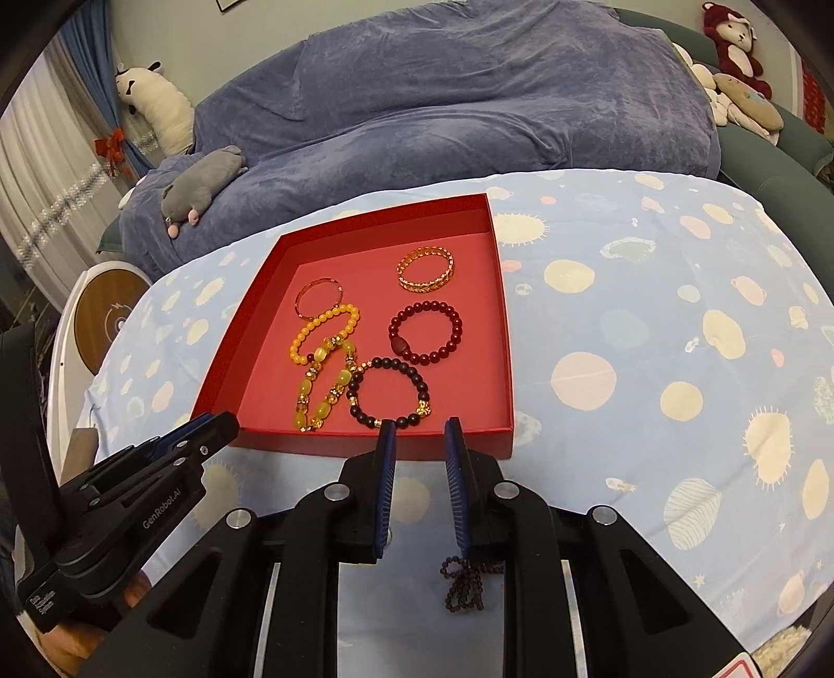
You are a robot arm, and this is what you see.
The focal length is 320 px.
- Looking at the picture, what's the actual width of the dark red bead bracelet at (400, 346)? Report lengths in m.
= 0.059
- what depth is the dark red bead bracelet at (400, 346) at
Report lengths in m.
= 0.254
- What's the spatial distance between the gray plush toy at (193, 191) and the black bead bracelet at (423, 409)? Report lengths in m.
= 1.234
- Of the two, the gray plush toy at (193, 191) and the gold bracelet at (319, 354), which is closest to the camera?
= gold bracelet
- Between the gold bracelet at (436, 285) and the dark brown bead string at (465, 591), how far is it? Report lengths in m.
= 0.242
